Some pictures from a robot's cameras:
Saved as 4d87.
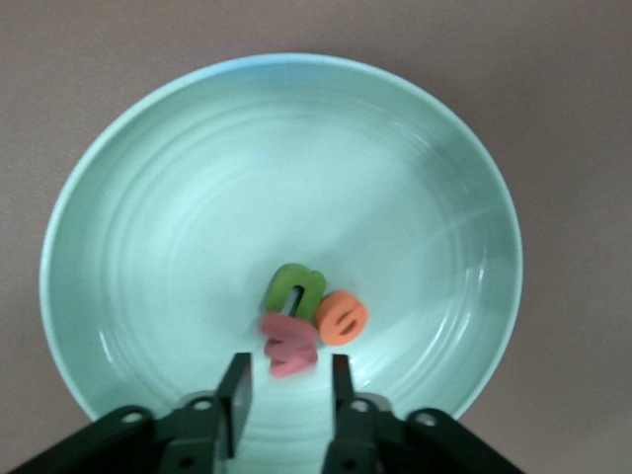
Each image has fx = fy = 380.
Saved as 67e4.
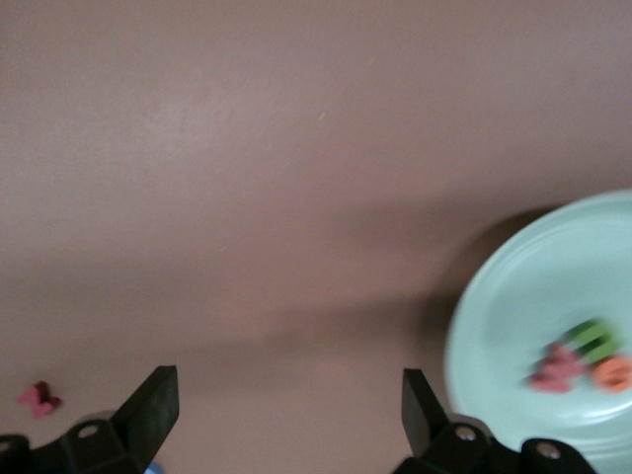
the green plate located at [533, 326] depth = 25 cm
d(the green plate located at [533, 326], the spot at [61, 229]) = 34 cm
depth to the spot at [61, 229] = 28 cm
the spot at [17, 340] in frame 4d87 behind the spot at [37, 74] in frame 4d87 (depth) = 3 cm
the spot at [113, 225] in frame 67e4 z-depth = 27 cm
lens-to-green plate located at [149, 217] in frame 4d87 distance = 16 cm
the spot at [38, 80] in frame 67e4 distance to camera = 26 cm
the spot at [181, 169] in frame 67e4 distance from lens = 26 cm
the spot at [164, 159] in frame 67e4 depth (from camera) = 26 cm
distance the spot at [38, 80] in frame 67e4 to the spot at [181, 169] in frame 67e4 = 11 cm
